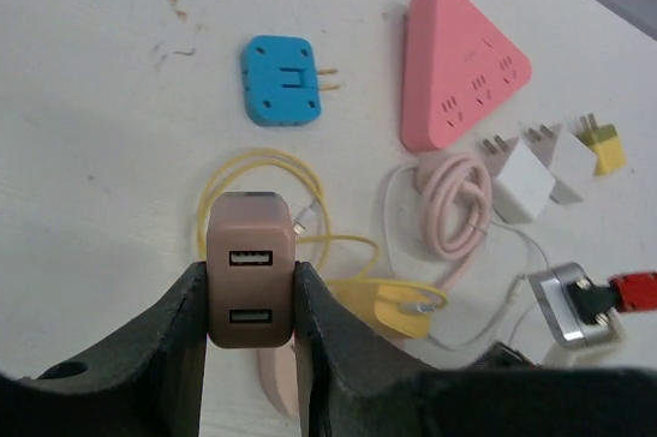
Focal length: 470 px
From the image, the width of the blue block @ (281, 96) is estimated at 5.5 cm.
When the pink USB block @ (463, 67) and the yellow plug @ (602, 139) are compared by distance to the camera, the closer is the pink USB block.
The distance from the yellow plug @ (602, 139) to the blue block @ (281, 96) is 34.2 cm.
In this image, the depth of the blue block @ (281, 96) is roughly 33.5 cm.
